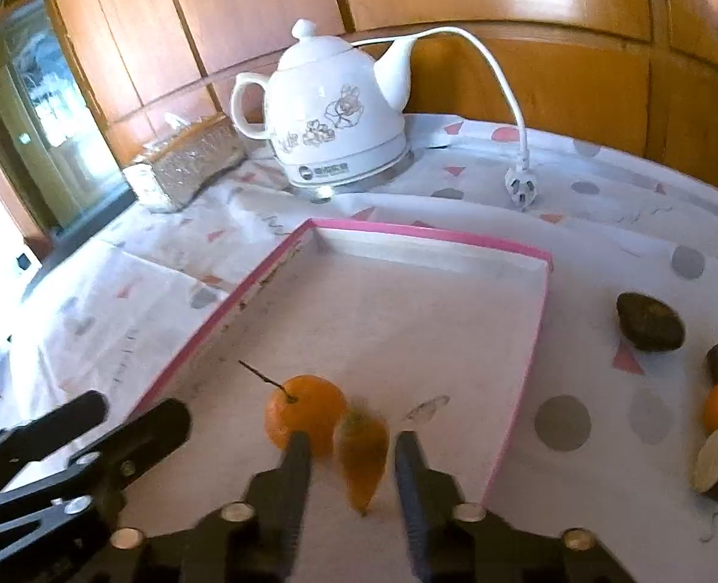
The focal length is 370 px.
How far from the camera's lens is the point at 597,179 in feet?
1.044

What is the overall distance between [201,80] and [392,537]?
83.7 centimetres

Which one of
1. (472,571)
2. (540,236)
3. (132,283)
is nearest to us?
(472,571)

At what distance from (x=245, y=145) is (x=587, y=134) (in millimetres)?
521

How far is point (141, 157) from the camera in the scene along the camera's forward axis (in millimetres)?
481

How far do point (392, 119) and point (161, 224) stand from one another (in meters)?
0.355

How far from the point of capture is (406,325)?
225 mm

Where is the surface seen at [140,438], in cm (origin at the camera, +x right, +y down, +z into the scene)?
(-7.4, 4.7, 10.2)

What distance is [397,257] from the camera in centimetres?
27.1

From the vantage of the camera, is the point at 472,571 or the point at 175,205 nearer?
the point at 472,571

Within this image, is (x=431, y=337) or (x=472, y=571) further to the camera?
(x=431, y=337)

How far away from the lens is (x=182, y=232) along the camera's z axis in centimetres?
43.7

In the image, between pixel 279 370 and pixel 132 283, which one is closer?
pixel 279 370

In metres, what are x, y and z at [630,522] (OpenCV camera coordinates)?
(0.125, 0.098, 0.110)

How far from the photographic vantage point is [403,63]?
0.324m

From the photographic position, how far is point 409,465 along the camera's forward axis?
0.092m

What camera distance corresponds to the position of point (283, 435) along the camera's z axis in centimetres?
15.7

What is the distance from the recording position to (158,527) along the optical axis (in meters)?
0.151

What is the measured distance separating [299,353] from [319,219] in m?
0.118

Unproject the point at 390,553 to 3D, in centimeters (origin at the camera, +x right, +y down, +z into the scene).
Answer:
(1.4, 10.9, 12.8)

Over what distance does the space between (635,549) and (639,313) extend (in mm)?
127

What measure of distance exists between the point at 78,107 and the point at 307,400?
4.414 metres

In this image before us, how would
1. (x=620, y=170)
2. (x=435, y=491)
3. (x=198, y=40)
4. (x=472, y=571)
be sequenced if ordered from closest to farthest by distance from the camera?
(x=472, y=571)
(x=435, y=491)
(x=620, y=170)
(x=198, y=40)
